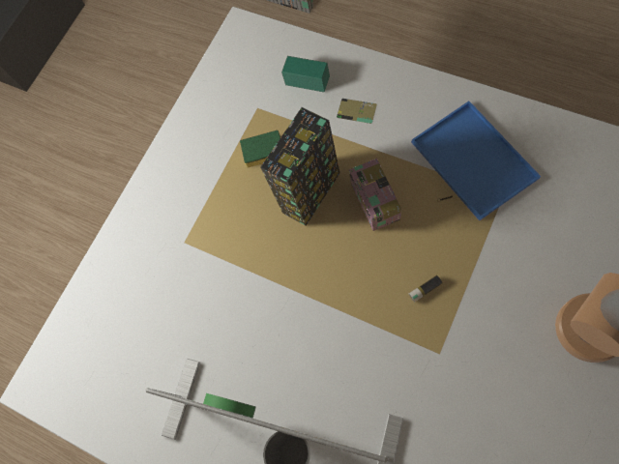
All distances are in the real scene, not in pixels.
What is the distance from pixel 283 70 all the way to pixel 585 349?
88.2cm

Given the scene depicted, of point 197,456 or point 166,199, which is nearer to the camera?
point 197,456

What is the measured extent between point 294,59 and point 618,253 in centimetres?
82.6

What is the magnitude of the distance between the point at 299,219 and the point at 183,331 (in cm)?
34.7

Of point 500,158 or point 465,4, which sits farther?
point 465,4

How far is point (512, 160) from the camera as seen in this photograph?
1.324m

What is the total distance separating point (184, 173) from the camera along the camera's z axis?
56.23 inches

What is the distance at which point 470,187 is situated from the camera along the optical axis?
1317mm

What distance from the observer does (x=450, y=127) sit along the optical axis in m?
1.371

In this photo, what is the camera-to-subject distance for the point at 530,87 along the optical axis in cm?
213.9

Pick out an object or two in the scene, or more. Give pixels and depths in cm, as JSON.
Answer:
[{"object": "block", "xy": [306, 73], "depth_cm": 140.7}, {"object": "tray", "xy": [475, 159], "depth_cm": 133.6}, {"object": "card", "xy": [357, 110], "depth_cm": 142.1}]

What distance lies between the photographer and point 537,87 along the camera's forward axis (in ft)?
7.006

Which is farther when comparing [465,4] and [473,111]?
[465,4]

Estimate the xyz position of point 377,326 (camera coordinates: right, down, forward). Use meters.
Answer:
(0.140, 0.194, 1.246)

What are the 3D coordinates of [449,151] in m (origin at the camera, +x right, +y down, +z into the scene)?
(0.312, -0.181, 1.352)

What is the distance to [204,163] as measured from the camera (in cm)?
142.9

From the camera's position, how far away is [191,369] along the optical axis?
49.43 inches

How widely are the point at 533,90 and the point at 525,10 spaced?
0.345m
